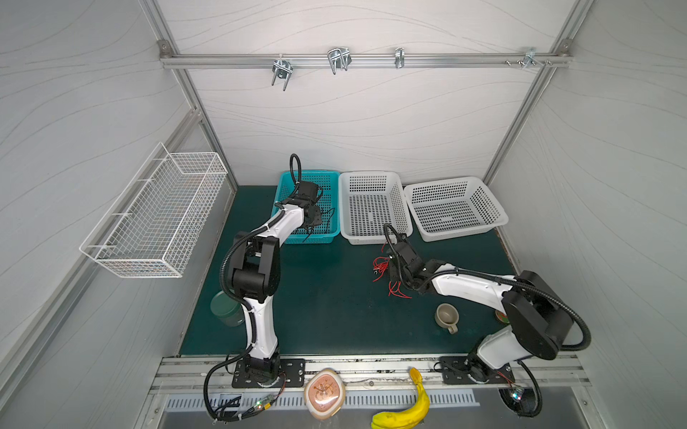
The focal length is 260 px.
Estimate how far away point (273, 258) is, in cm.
53.4
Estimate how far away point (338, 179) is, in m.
1.13
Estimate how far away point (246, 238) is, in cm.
52.7
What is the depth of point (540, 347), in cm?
45.7
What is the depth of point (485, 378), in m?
0.67
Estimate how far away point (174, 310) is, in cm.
82.9
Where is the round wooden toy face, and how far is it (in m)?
(325, 385), 0.708 m
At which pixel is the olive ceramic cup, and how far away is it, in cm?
(447, 315), 85.5 cm
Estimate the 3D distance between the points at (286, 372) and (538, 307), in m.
0.66
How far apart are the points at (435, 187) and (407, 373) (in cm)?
66.0
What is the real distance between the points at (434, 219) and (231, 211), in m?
0.86
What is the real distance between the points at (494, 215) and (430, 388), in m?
0.67
